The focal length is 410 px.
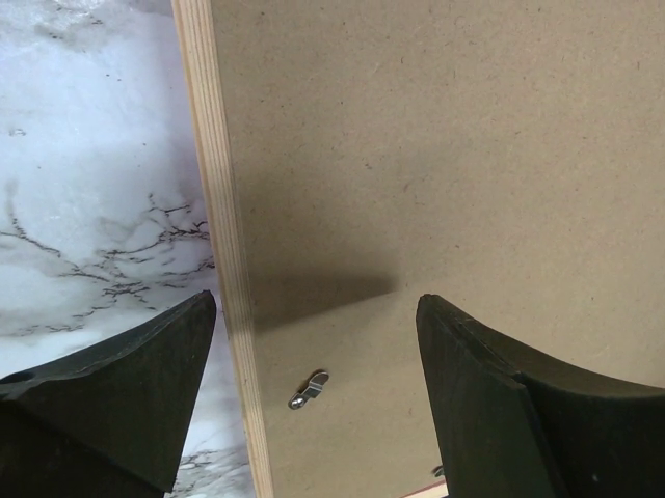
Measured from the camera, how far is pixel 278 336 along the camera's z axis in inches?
6.36

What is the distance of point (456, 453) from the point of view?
0.341 feet

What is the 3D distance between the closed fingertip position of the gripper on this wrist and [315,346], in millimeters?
28

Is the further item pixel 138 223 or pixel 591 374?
pixel 138 223

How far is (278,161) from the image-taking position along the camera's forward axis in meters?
0.136

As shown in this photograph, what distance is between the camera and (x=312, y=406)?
18.4cm

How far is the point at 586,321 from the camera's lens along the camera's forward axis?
228mm

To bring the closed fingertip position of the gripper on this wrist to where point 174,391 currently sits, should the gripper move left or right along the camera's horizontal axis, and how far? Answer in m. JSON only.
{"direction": "left", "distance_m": 0.037}

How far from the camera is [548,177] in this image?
176 mm

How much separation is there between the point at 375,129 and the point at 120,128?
0.083m

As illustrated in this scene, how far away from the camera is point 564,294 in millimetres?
210

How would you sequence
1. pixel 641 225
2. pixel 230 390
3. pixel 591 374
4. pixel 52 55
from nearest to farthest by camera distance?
pixel 591 374 < pixel 52 55 < pixel 230 390 < pixel 641 225

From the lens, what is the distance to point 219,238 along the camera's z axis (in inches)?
5.43

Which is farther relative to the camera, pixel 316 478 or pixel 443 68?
pixel 316 478

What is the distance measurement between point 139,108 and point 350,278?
0.307ft

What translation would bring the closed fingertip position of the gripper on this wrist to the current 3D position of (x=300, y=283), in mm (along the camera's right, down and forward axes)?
(-7, -7, 6)

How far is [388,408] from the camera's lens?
20.2 centimetres

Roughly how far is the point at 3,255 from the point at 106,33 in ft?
0.258

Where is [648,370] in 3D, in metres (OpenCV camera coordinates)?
(0.220, 0.082, 0.283)

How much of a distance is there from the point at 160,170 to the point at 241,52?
46 mm

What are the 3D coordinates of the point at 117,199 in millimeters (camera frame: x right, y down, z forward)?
(-72, -18, 134)

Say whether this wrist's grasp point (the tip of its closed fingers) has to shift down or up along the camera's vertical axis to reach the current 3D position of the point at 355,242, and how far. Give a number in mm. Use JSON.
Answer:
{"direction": "up", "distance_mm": 23}

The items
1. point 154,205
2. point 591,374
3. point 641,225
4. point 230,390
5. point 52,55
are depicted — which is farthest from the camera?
point 641,225

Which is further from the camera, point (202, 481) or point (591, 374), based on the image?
point (202, 481)

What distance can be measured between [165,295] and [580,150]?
18.4 cm

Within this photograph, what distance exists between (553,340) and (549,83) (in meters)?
0.138

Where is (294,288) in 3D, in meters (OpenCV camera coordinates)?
(-0.015, 0.013, 0.155)
